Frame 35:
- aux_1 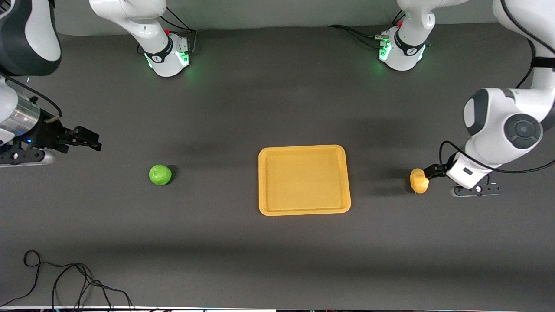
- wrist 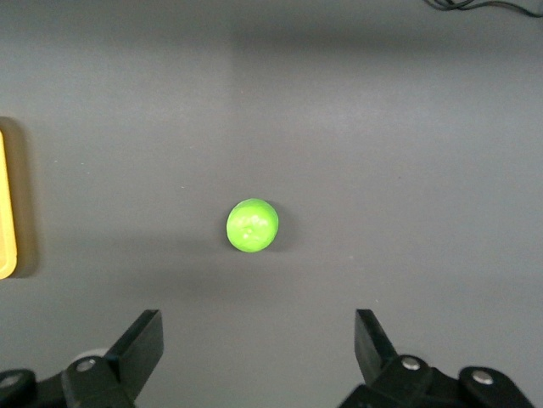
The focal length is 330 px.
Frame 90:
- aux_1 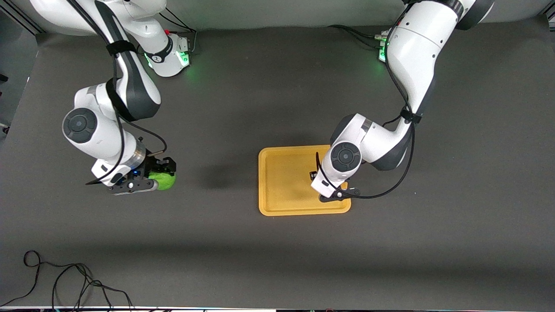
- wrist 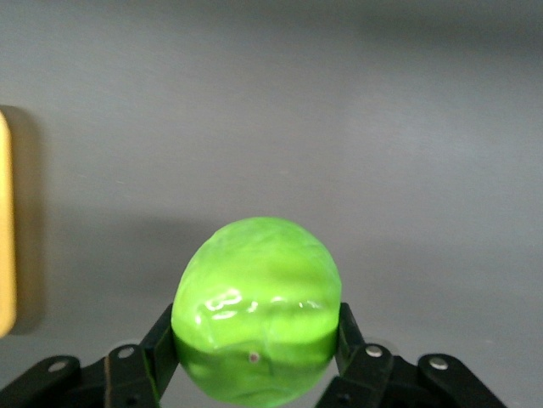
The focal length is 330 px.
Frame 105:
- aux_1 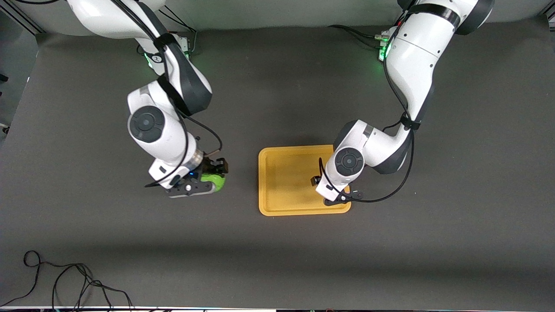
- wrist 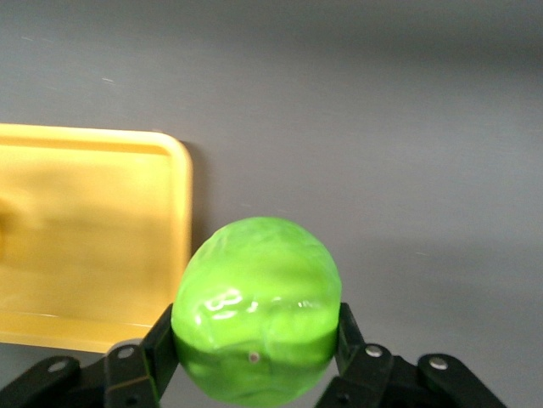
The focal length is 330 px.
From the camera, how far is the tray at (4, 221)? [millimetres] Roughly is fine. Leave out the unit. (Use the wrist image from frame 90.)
340
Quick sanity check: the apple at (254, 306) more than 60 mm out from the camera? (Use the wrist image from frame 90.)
yes
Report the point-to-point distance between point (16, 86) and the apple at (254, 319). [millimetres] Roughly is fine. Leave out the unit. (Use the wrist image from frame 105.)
429
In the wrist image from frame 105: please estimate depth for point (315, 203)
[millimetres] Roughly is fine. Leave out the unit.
373
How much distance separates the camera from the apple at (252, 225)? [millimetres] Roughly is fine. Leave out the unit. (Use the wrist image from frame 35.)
462
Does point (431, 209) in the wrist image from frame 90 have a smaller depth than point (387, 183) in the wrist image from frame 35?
yes
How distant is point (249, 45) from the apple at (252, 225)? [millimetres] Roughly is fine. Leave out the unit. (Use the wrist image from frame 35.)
264
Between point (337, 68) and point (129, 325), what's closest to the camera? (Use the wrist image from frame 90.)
point (337, 68)
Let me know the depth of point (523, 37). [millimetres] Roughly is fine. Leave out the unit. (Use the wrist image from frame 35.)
468
